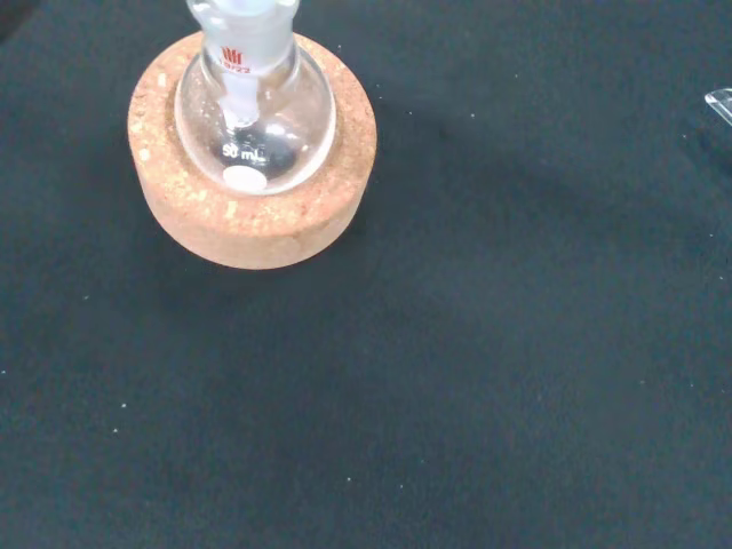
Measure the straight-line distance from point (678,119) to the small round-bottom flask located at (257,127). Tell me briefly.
Estimated: 18.7 cm.
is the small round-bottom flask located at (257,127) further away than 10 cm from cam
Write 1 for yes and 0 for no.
1
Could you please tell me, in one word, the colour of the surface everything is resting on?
Black
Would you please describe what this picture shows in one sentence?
A clear glass round-bottom flask sits in a round cork ring on a dark surface, with part of another clear object visible at the right edge.
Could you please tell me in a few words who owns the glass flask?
I can't tell from the photo.
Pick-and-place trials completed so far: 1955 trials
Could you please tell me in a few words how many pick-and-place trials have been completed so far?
1955 trials
